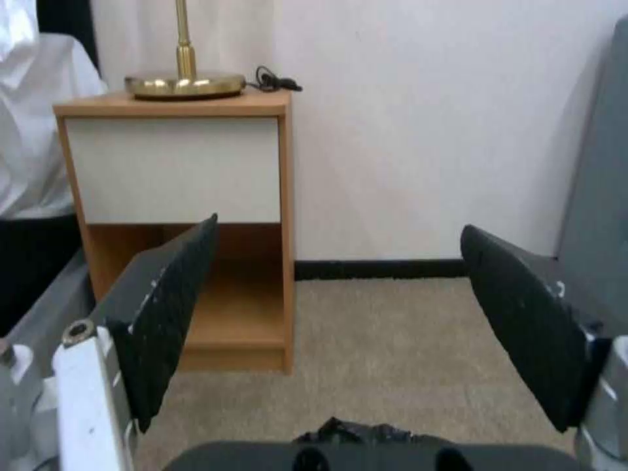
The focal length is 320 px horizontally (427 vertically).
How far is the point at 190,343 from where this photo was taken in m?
0.677

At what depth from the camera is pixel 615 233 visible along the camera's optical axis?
0.761 m

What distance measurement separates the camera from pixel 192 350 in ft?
2.274

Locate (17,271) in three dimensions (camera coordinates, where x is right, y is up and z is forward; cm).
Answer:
(-48.5, -4.7, 52.1)

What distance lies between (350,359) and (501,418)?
315mm

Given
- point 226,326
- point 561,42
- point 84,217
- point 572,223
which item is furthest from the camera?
point 572,223

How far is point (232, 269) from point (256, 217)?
340 mm

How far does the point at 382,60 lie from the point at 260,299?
1.835 ft

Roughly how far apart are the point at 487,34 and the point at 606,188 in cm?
42.4

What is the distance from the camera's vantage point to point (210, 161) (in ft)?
1.836

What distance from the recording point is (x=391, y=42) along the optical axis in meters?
0.817

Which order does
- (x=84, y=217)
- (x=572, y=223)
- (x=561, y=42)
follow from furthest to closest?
(x=572, y=223) → (x=561, y=42) → (x=84, y=217)

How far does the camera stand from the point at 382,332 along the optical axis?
818 mm

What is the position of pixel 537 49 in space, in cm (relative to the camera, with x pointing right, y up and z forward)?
(59.0, 36.3, 82.5)

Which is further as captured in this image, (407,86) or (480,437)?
(407,86)

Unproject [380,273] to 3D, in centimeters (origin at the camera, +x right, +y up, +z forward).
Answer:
(21.3, -9.3, 99.8)

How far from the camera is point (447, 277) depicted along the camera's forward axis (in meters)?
1.011

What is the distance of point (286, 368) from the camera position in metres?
0.704

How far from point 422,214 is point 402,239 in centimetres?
7.9

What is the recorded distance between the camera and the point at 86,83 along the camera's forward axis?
2.414 feet

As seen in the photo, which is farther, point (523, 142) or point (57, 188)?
point (523, 142)

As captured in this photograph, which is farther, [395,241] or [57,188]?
[395,241]

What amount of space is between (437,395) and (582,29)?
79.4 centimetres
